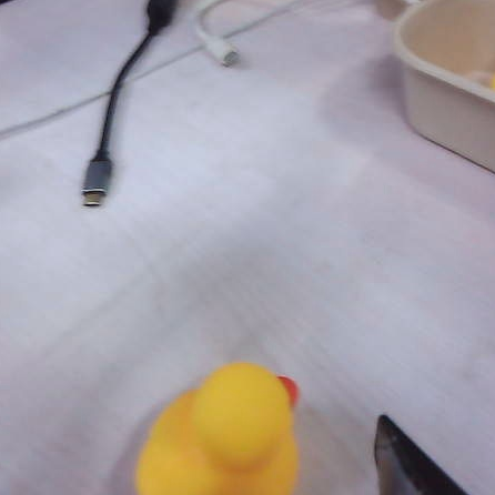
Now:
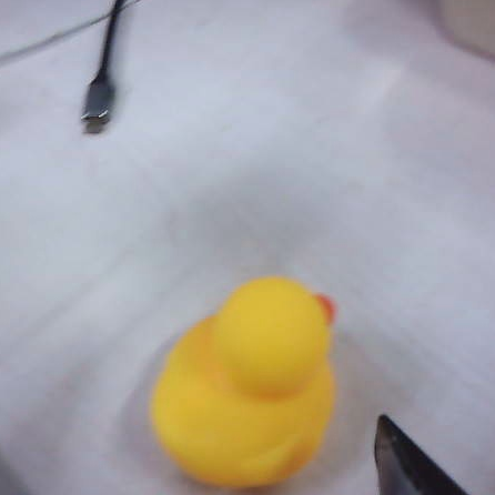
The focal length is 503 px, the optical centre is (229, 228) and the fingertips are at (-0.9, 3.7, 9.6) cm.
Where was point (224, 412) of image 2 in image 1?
[200, 483]
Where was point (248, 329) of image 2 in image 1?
[221, 412]
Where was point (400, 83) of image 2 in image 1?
[368, 171]
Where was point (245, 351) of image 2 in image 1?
[218, 432]
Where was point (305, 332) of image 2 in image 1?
[269, 415]
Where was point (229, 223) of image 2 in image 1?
[210, 296]
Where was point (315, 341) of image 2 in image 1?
[277, 423]
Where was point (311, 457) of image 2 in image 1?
out of view
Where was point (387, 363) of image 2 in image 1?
[346, 435]
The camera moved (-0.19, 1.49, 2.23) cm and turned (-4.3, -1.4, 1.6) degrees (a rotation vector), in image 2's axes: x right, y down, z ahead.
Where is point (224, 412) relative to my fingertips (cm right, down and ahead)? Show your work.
Match in image 1: (200, 483)
Lens distortion: small, but the point shifts too little to triangulate reliably
Depth ≈ 11.7 cm
Right of the camera = (x − centre x) × depth ÷ focal length = (224 − 229) × 11.7 ÷ 503 = -0.1 cm
Down from the camera = (y − centre y) × depth ÷ focal length = (412 − 228) × 11.7 ÷ 503 = 4.3 cm
From the fingertips = (right, down, depth) − fingertips = (-0.1, 4.3, 11.7) − (-0.9, 3.7, 9.6) = (0.8, 0.6, 2.1) cm
If I closed now, would that point be between the fingertips? no
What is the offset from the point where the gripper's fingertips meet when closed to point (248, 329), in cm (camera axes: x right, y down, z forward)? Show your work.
Match in image 1: (221, 412)
Lens distortion: small
With the camera's turn undone = (221, 412) rotated by (4.3, 1.4, -1.6) degrees = (238, 370)
Disparity in y = 370 − 329 = 41 px
Pixels from centre = 370 − 228 = 142 px
Depth = (focal length × move down − pixels from centre × move ahead) ÷ disparity = (503 × 1.49 − 142 × 2.23) ÷ 41 = (749.47 − 316.66) ÷ 41 = 432.81 ÷ 41 = 10.6 cm
Right of the camera = (x − centre x) × depth ÷ focal length = (248 − 229) × 10.6 ÷ 503 = 0.4 cm
Down from the camera = (y − centre y) × depth ÷ focal length = (329 − 228) × 10.6 ÷ 503 = 2.1 cm
From the fingertips = (right, down, depth) − fingertips = (0.4, 2.1, 10.6) − (-0.9, 3.7, 9.6) = (1.3, -1.6, 1.0) cm
If I closed now, would that point be between the fingertips? no
